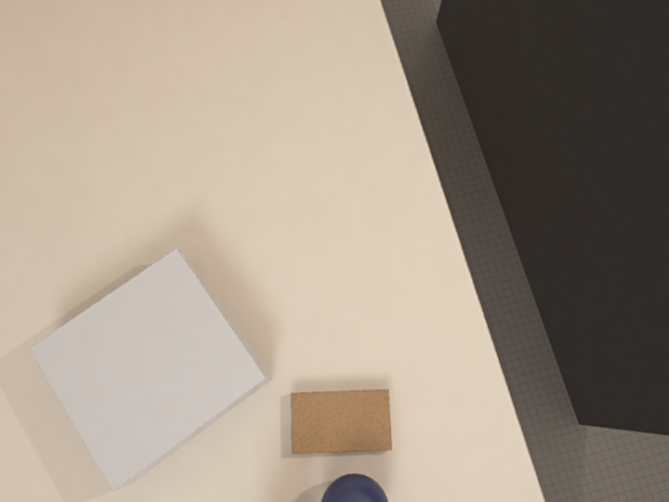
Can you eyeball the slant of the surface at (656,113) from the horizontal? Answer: approximately 90 degrees
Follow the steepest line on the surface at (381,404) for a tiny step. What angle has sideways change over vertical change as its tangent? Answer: approximately 90 degrees
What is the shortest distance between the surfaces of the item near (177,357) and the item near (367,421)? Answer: approximately 25 millimetres
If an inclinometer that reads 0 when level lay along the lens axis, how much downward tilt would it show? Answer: approximately 75 degrees
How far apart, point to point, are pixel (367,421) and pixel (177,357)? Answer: approximately 201 millimetres
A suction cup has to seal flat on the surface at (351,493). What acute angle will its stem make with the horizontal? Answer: approximately 51 degrees
